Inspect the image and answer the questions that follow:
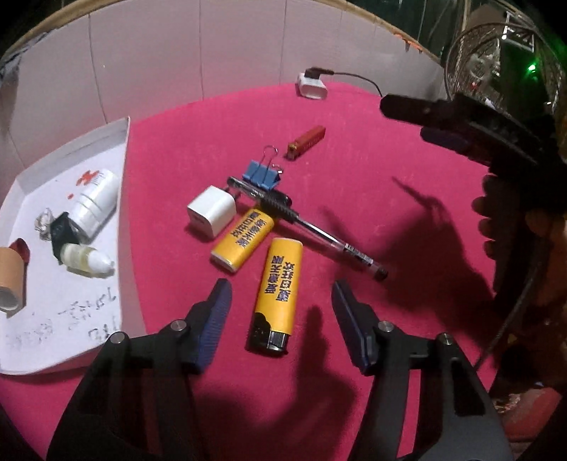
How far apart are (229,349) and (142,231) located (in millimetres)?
124

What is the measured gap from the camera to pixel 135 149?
0.244 m

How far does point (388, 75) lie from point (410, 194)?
79.8cm

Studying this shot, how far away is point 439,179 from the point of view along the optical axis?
0.852 feet

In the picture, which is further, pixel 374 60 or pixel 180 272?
pixel 374 60

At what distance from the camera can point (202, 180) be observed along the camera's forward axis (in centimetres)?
20.8

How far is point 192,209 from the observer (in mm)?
151

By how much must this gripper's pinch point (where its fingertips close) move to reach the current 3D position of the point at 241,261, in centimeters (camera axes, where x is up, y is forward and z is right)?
(1.5, 1.8, -2.7)

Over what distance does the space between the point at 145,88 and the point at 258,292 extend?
39.2 centimetres

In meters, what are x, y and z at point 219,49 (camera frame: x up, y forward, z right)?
(0.352, 0.299, -0.119)

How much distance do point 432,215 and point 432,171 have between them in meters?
0.111

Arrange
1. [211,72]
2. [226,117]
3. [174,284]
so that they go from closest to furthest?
[174,284] < [226,117] < [211,72]

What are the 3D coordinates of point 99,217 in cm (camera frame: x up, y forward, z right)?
(1.3, 14.7, -16.4)

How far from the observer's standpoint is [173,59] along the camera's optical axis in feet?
0.857

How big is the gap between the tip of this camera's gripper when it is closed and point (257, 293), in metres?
0.021

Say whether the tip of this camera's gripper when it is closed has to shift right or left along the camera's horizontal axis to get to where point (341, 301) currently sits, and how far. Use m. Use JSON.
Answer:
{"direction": "right", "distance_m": 0.028}

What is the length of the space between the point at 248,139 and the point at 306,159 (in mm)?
83

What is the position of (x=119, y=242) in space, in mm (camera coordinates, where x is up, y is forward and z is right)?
(-7, 118, -108)

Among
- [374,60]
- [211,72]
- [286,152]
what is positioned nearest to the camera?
[286,152]

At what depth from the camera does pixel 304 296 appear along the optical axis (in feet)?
0.474

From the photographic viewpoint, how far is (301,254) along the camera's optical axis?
0.508 ft

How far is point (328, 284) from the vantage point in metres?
0.151

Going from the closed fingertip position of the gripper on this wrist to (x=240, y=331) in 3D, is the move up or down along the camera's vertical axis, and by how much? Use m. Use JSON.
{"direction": "down", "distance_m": 0.028}

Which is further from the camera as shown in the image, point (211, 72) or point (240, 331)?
point (211, 72)

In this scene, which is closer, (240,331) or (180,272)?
(240,331)

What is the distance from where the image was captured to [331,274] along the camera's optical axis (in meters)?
0.157

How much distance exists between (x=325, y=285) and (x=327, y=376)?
0.064 m
